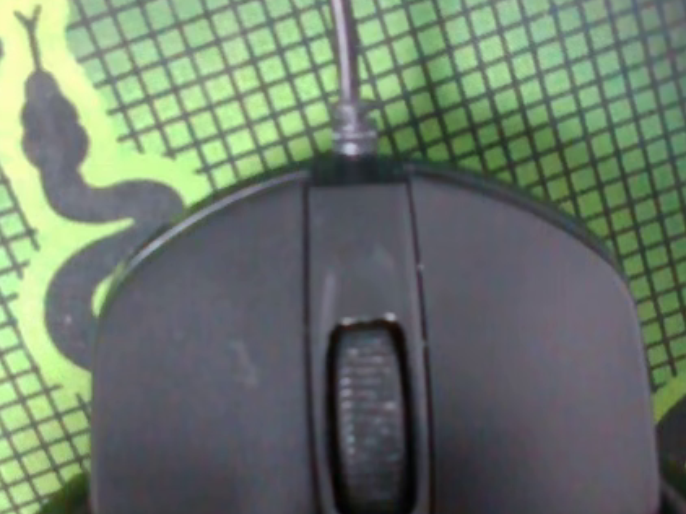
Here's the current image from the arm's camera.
Question: Compute the depth of the surface at (10,475) in camera coordinates.
Answer: Approximately 13.7 centimeters.

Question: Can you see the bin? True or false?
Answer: False

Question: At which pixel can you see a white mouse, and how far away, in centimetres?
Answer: I don't see any white mouse in this image.

Question: Distance from the surface at (272,121) to the mouse at (376,438)?
Answer: Straight line: 5.0 centimeters.

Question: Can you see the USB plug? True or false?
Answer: False

